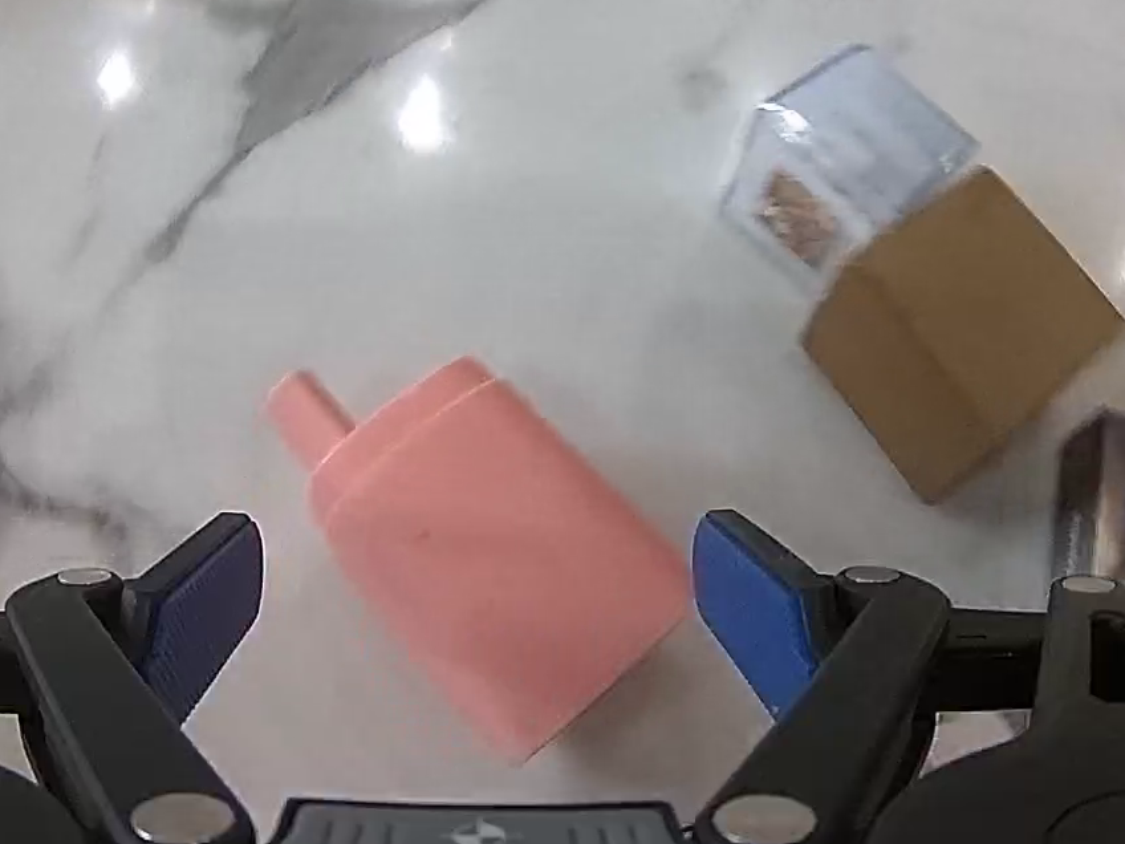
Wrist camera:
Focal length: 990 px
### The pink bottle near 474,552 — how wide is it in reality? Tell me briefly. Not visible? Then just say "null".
Looks like 4.8 cm.

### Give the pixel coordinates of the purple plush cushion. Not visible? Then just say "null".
null

